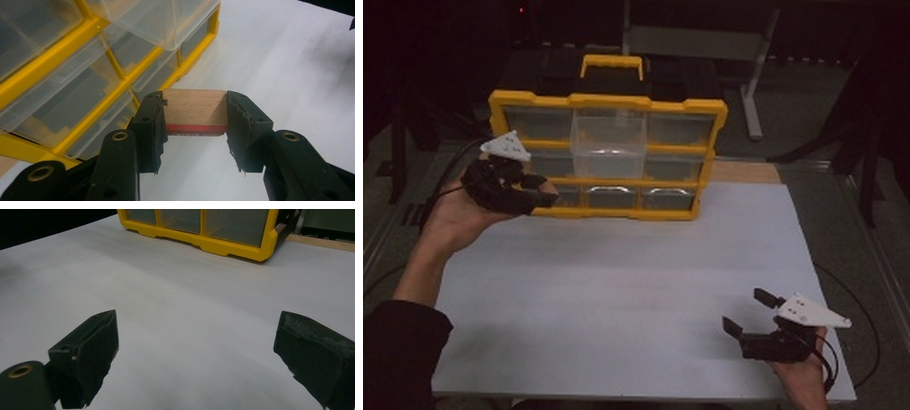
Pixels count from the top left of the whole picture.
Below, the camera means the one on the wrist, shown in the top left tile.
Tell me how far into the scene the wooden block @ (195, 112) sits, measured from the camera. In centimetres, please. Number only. 10.5
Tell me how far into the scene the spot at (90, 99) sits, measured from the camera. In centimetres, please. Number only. 21.3
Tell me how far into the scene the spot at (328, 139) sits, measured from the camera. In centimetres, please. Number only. 30.7
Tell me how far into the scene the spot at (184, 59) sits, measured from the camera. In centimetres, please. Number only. 37.1
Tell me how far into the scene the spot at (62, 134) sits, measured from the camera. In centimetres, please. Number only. 20.4
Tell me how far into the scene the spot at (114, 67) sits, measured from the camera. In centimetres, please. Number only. 22.3
